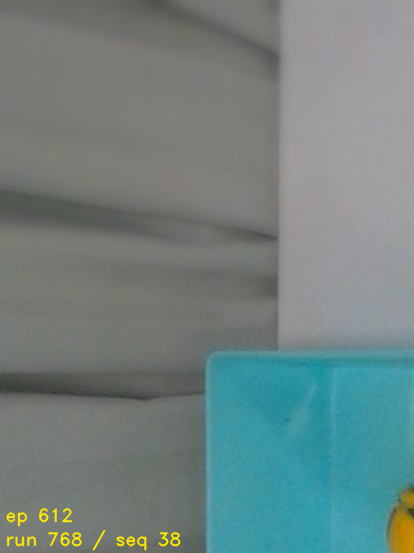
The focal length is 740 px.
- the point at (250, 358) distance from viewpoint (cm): 48.0
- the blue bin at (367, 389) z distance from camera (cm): 49.7
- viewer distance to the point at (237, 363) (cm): 49.5
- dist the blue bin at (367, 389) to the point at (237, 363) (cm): 9.1
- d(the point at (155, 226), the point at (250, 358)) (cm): 12.8
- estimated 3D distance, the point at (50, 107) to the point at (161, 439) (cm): 23.7
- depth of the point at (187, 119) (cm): 56.4
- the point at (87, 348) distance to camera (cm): 50.4
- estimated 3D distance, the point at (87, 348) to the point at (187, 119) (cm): 18.7
